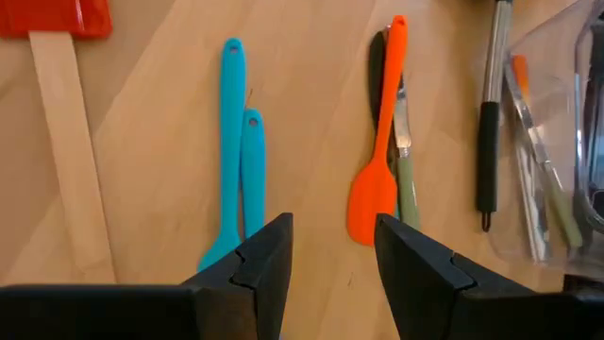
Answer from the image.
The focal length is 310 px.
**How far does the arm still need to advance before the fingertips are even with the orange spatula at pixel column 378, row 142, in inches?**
About 6.1 inches

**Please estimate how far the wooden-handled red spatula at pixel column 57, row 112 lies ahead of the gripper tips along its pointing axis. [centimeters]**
About 7.8 centimeters

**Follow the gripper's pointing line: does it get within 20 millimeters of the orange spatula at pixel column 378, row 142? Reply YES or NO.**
NO

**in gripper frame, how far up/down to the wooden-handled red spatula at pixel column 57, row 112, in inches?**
1.1 inches up

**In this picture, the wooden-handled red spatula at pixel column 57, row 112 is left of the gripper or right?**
Left

